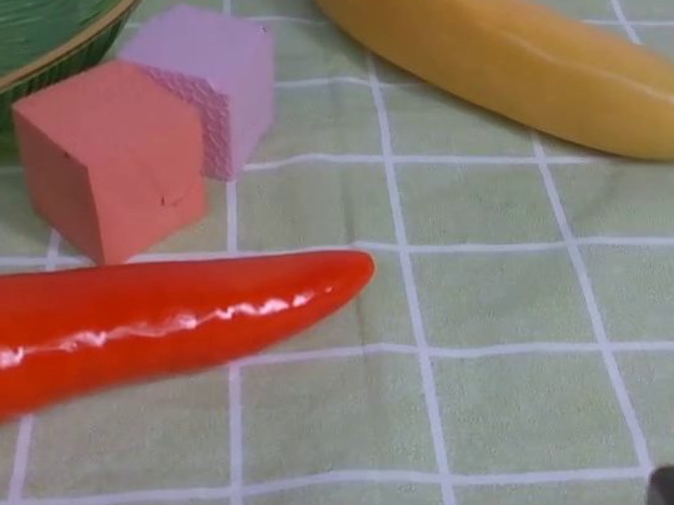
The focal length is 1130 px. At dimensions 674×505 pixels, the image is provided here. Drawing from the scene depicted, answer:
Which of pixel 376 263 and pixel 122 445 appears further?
pixel 376 263

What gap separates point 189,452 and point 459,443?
6.2 cm

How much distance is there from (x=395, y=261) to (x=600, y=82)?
8.4 cm

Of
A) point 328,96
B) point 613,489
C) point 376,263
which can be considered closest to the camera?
point 613,489

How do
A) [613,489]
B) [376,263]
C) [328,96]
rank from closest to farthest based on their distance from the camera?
[613,489]
[376,263]
[328,96]

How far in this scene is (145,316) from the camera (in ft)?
0.86

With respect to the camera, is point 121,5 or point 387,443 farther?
point 121,5

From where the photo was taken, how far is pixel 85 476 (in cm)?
25.2

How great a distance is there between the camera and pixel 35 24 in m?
0.38

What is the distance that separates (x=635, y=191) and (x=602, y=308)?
0.164 feet

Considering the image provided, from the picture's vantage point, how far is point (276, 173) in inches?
13.08

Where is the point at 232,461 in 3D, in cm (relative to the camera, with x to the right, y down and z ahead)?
(-2.4, 4.7, 25.6)

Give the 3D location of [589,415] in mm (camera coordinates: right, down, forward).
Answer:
(60, 39, 265)

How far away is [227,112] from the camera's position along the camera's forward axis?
0.31m

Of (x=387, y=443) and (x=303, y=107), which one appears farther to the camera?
(x=303, y=107)

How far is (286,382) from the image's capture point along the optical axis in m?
0.27

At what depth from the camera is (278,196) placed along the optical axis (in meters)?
0.33

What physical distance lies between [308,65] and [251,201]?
70mm

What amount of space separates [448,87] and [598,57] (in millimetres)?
49

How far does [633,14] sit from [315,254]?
0.573 feet

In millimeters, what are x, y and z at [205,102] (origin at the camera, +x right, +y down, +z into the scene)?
(-36, -41, 314)

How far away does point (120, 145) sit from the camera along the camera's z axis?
0.29 metres

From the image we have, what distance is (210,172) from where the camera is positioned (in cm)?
32.9
